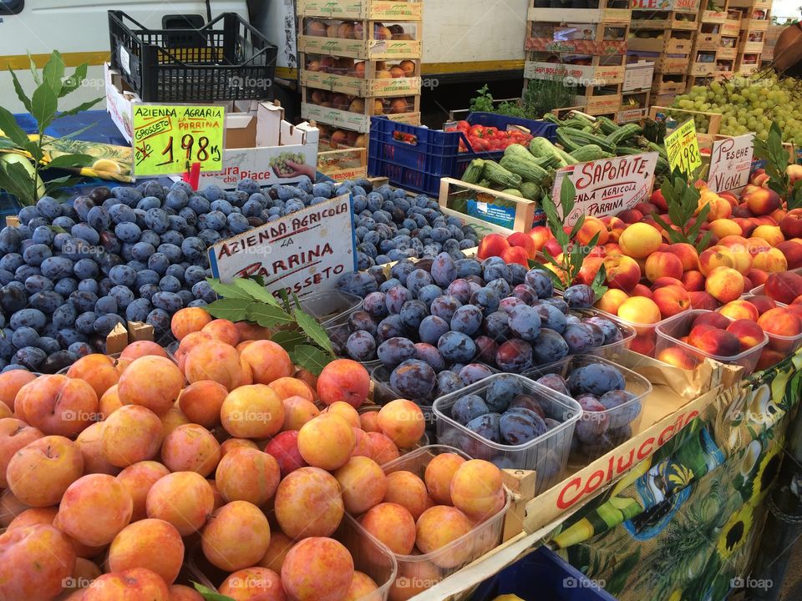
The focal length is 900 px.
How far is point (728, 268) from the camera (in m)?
1.501
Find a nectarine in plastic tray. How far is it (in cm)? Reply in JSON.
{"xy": [694, 353], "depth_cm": 133.4}
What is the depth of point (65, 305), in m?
1.278
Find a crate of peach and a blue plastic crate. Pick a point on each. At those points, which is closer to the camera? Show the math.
Crate of peach: pixel (360, 39), depth ≈ 284.8 cm
Blue plastic crate: pixel (433, 149), depth ≈ 202.7 cm
Depths: 202.7 < 284.8
Closer: blue plastic crate
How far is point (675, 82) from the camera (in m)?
4.098
